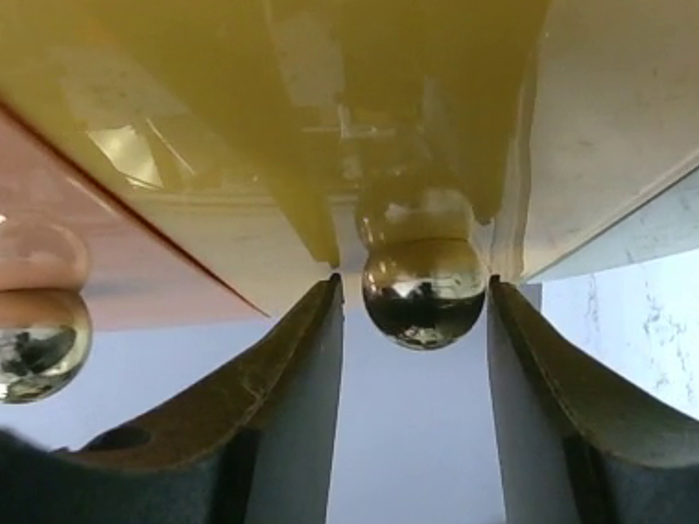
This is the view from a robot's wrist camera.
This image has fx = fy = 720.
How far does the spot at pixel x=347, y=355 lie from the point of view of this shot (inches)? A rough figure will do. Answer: 26 inches.
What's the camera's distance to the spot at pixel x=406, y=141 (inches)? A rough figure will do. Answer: 3 inches.
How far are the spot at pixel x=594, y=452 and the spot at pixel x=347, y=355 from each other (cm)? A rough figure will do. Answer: 61 centimeters.
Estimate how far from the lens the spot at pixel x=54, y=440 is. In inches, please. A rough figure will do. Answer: 27 inches.
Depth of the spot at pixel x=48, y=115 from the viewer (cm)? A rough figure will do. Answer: 6 centimeters.
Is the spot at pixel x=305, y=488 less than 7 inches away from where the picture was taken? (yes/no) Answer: Yes.
